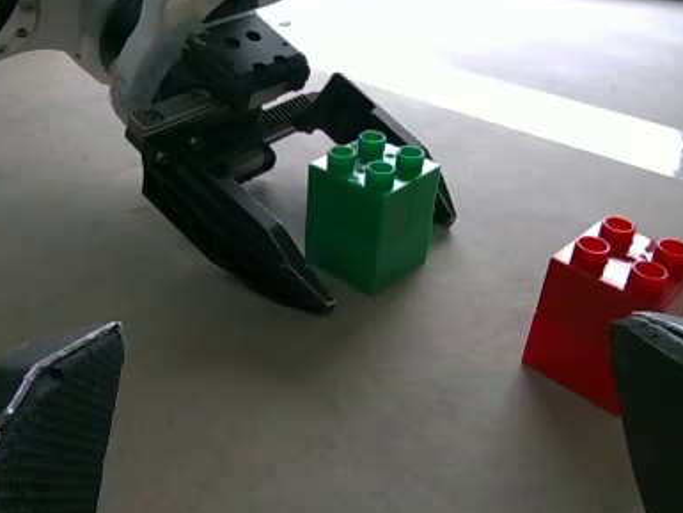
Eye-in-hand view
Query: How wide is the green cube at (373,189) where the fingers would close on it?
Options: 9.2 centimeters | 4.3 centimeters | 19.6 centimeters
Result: 4.3 centimeters
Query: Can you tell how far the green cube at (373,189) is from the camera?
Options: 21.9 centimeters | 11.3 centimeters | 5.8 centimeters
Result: 21.9 centimeters
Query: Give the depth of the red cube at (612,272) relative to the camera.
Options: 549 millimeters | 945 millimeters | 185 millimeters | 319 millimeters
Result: 185 millimeters
